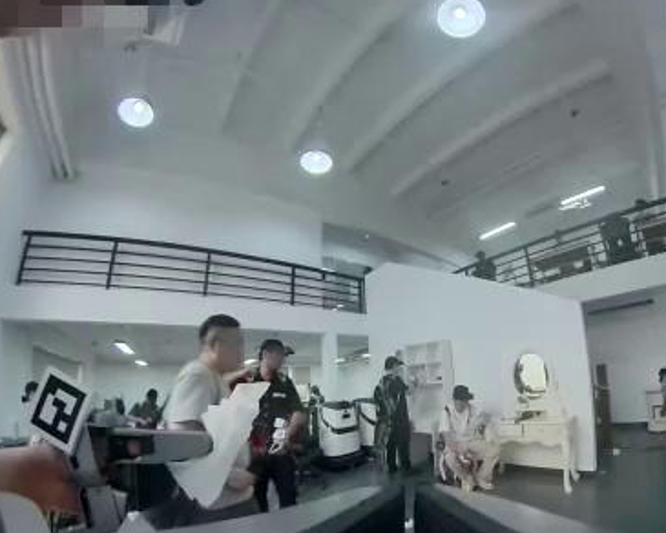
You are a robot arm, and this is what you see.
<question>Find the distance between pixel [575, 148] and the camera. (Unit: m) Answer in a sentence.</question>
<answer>I'd say 4.78 metres.</answer>
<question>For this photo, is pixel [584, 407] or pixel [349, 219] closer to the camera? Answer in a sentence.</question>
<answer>The nearer one is pixel [584, 407].</answer>
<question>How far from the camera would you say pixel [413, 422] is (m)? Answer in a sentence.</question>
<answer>It's about 3.63 metres away.</answer>
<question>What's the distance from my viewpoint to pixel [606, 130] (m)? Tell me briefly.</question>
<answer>About 4.07 metres from the camera.</answer>
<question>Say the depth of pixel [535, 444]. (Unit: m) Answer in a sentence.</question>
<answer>The depth is 2.18 metres.</answer>
